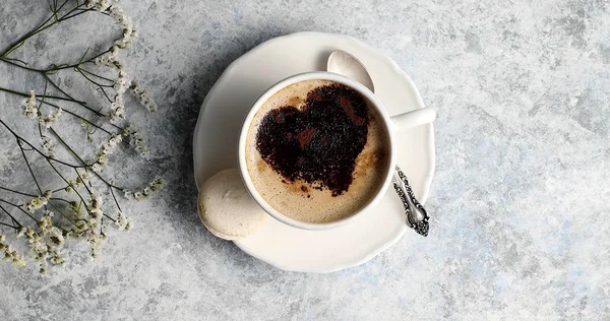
The width across the white coffee cup works out to 9.0 cm.
Measured across, the white saucer comes to 15.4 cm.
Based on the photo, the length of the ornate silver spoon is estimated at 13.0 cm.
